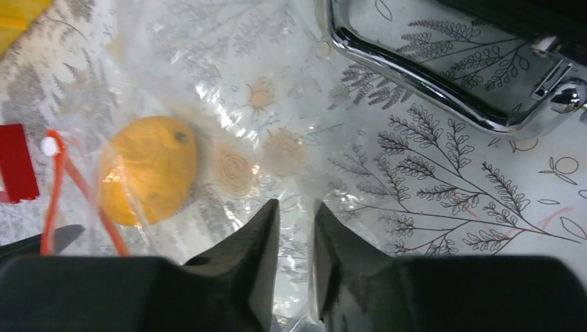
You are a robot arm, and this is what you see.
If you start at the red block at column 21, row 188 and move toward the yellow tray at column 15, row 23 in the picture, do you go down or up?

up

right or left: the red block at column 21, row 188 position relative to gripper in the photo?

left

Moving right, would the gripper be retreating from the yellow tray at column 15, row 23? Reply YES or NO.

YES

